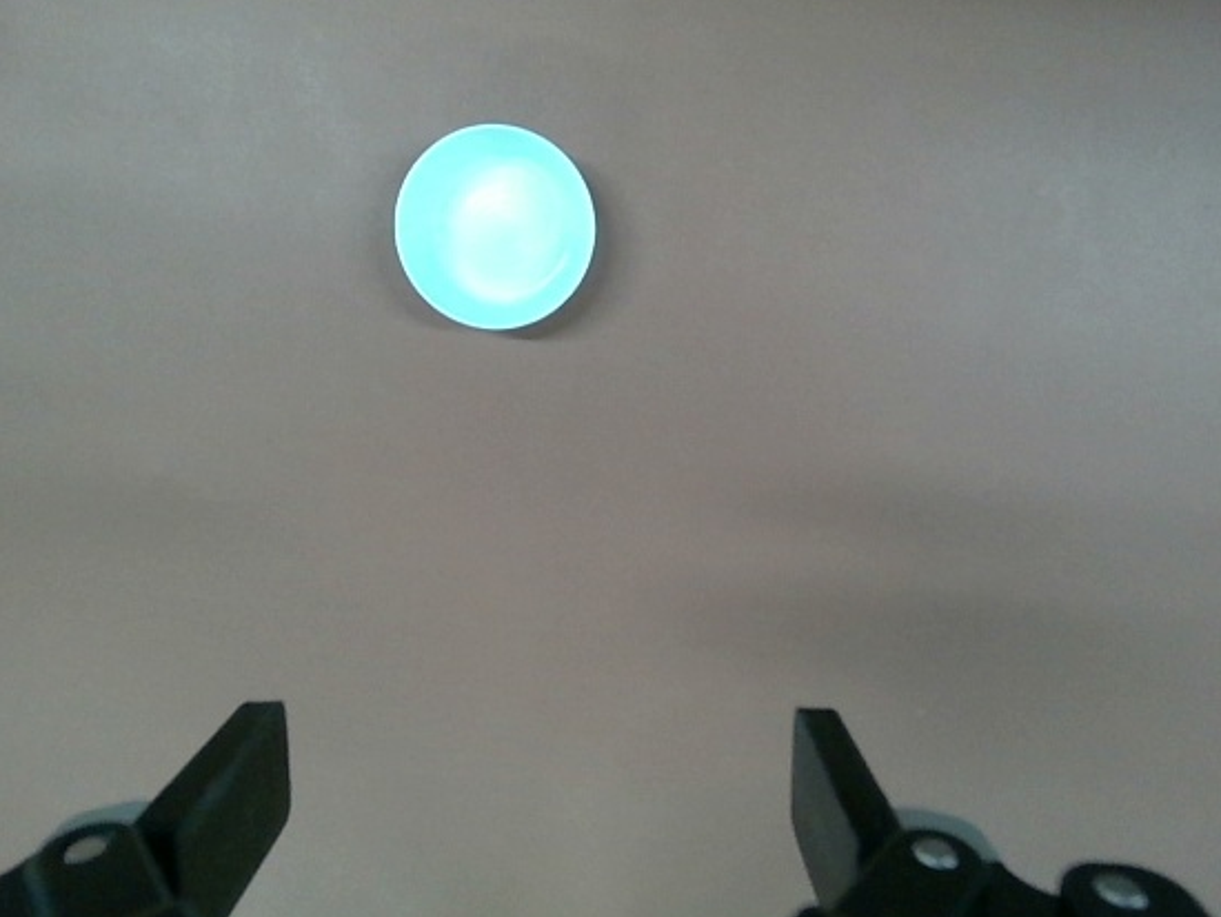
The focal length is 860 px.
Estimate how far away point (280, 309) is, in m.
0.558
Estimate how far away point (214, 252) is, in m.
0.553
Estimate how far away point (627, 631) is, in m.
0.584
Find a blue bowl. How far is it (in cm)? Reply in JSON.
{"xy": [493, 200], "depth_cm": 54.2}
